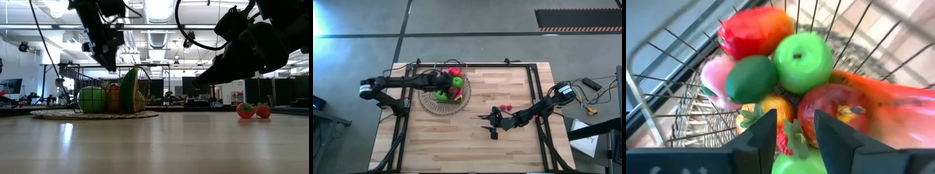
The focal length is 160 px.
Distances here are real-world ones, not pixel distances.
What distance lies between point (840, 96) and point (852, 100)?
0.011 metres

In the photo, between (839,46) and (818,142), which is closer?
(818,142)

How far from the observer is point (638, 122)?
292 mm

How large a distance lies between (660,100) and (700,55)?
0.115 m

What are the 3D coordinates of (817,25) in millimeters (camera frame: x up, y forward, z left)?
(111, 273, -62)

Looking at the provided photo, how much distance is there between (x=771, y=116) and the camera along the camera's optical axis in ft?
0.298

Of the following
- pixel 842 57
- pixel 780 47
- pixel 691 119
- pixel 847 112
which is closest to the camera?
pixel 847 112

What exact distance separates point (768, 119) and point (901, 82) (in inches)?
9.01

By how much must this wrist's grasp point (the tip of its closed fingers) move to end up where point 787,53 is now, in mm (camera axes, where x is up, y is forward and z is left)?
(57, 63, 4)

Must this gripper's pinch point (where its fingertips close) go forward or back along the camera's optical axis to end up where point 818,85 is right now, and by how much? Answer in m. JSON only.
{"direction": "forward", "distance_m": 0.062}

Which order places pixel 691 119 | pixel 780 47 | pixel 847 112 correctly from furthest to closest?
pixel 691 119
pixel 780 47
pixel 847 112

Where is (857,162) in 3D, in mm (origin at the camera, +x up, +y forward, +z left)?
(-27, 56, -27)

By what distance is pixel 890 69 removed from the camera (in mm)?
232

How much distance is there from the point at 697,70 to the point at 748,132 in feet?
0.888

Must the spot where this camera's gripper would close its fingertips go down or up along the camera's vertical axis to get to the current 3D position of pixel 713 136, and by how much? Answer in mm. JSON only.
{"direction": "down", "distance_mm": 60}

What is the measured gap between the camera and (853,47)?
243 mm

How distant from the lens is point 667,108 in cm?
28.9

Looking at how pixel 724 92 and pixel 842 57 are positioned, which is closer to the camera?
pixel 724 92

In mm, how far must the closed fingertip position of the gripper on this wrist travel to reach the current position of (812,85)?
71

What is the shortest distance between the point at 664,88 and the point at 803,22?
0.288 metres

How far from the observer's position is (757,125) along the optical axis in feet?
0.258

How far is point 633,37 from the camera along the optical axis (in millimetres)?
1548

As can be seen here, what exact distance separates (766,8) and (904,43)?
0.700 feet

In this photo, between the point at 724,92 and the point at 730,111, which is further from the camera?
the point at 730,111

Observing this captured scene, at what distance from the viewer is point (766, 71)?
0.167 metres

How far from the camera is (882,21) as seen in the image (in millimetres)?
251

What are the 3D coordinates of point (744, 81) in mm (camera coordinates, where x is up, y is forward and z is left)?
(7, 156, 37)
